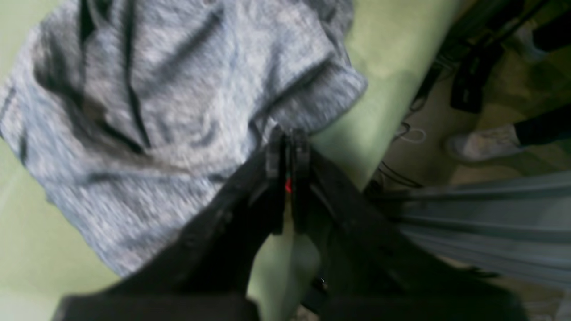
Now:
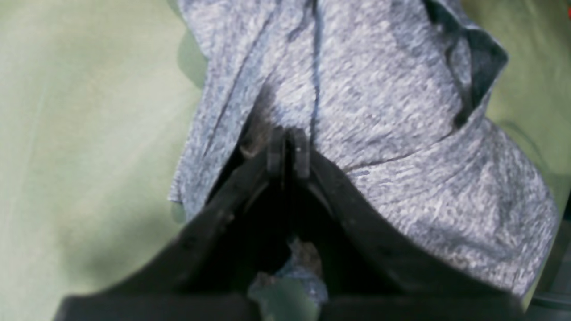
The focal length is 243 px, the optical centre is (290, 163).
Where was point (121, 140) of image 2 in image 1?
out of view
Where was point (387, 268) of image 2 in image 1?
on the gripper
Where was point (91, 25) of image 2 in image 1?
out of view
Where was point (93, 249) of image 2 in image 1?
out of view
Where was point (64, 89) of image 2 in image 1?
out of view
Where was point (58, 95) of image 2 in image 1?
out of view
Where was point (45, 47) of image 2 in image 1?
out of view
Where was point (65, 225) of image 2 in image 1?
out of view
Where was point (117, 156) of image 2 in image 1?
out of view
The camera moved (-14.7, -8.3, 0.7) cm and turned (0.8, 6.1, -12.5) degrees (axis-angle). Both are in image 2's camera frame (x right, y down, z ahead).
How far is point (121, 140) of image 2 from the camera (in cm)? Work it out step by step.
Same point in image 1: out of view, so can't triangulate
Estimated depth ~ 13.0 cm
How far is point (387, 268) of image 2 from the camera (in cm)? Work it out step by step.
Same point in image 1: it moves with the camera, so can't triangulate
Estimated depth ~ 5.2 cm
